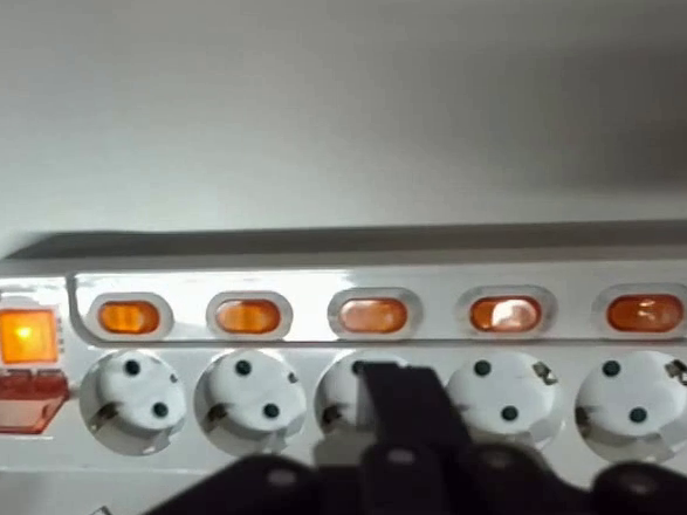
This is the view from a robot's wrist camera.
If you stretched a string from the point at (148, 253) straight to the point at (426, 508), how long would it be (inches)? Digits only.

9.2

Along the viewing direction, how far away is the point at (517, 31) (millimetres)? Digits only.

304

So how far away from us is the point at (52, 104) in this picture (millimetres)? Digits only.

316

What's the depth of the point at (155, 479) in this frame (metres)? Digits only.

0.340

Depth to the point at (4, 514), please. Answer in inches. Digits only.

13.7

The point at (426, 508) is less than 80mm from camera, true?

no

